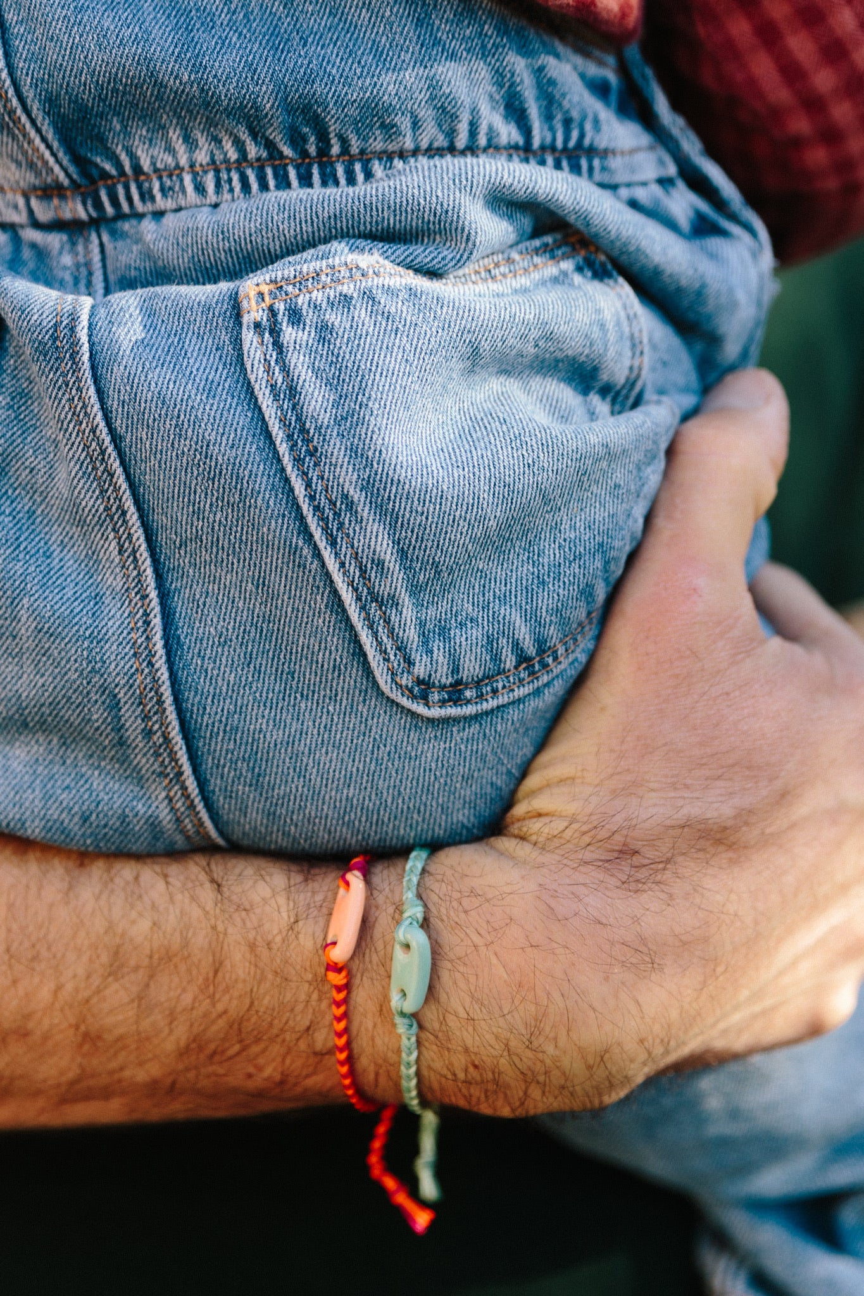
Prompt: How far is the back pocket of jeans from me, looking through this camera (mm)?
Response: About 239 mm

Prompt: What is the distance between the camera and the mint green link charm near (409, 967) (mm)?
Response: About 256 mm

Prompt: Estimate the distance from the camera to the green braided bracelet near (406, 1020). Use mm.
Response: About 259 mm

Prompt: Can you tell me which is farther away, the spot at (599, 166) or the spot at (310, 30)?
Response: The spot at (599, 166)

